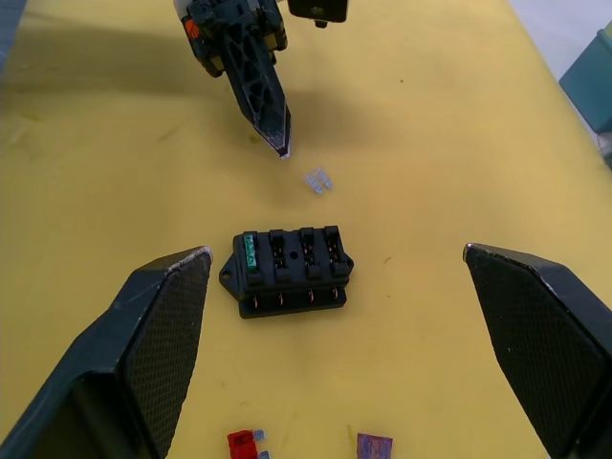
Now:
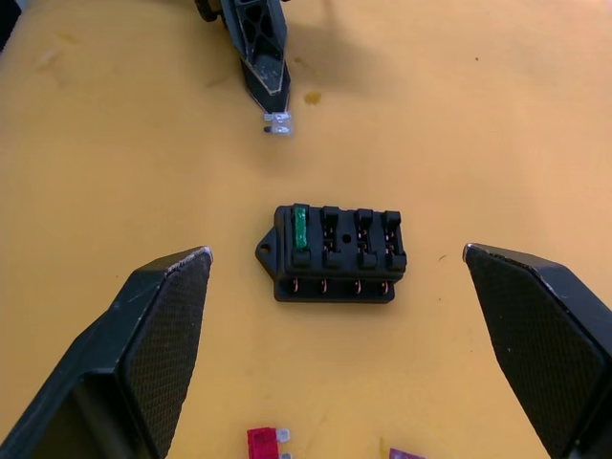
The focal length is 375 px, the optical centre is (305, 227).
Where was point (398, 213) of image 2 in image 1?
[336, 227]
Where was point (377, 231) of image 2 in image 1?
[320, 245]
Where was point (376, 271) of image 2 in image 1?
[322, 279]
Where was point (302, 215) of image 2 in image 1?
[250, 241]
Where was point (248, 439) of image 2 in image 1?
[228, 442]
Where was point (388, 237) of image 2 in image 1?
[331, 249]
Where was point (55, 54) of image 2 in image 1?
[24, 132]
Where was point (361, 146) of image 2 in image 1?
[305, 173]
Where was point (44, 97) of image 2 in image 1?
[17, 171]
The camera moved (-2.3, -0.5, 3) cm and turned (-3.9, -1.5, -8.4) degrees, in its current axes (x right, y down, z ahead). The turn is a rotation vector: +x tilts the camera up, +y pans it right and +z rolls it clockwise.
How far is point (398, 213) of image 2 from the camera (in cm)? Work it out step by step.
In image 1: (336, 227)
Lens distortion: small
With the camera's turn undone = (336, 227) rotated by (3.9, 1.5, 8.4) degrees = (347, 207)
Shift in x = 347 - 398 = -51 px
Pixels from centre = 347 - 305 = 42 px
Depth = (focal length * move right - pixels from centre * move ahead) / shift = (375 * (-2.3) - 42 * 3) / (-51) = (-862.5 - 126) / (-51) = -988.5 / (-51) = 19.4 cm
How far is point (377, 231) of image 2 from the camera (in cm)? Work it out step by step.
In image 1: (320, 245)
Lens distortion: small
With the camera's turn undone = (320, 245) rotated by (3.9, 1.5, 8.4) degrees = (329, 222)
Shift in x = 329 - 377 = -48 px
Pixels from centre = 329 - 305 = 24 px
Depth = (focal length * move right - pixels from centre * move ahead) / shift = (375 * (-2.3) - 24 * 3) / (-48) = (-862.5 - 72) / (-48) = -934.5 / (-48) = 19.5 cm
